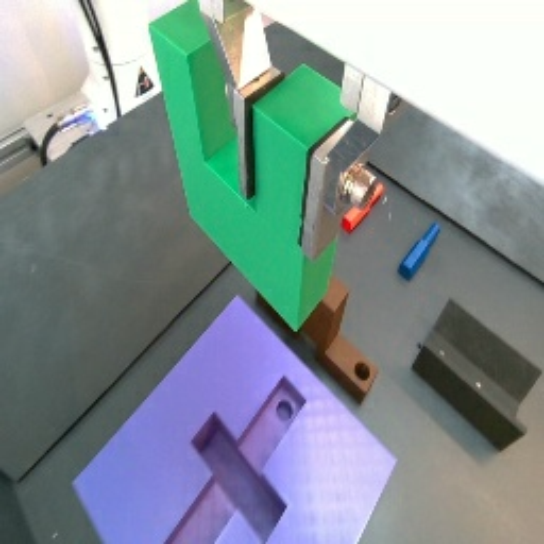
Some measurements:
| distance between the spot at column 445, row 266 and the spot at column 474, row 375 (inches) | 5.6 |
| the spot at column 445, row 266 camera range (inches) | 20.5 |
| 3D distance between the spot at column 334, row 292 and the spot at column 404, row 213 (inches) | 10.9 |
